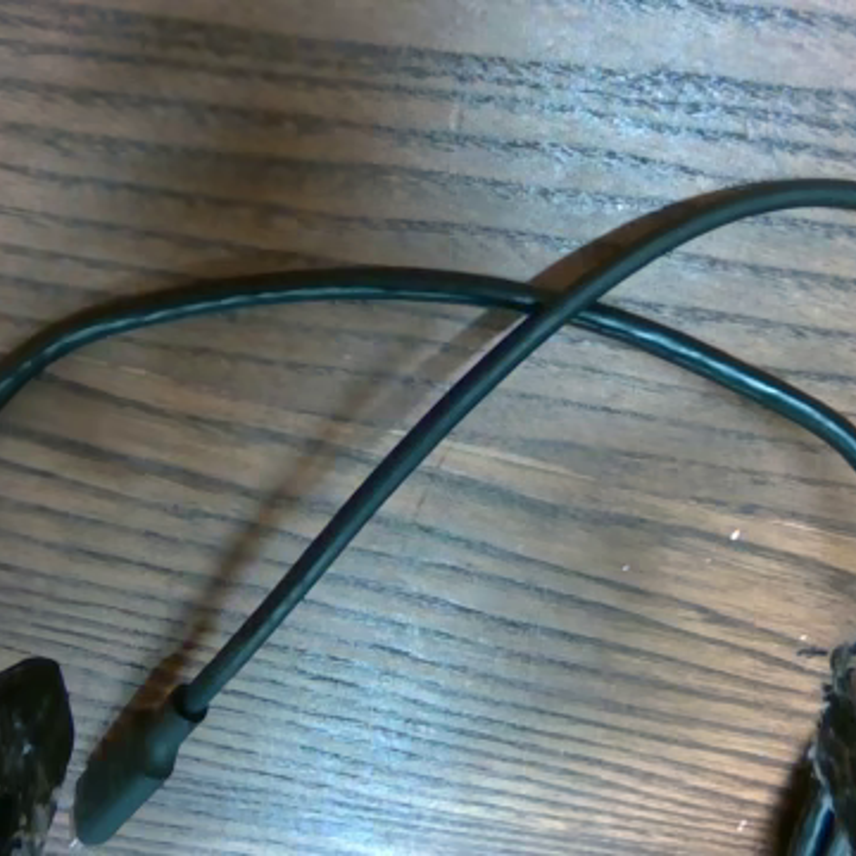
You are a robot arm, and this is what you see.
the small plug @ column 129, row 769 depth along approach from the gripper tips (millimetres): 15
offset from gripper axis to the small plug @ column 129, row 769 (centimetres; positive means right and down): -5.0, 3.0
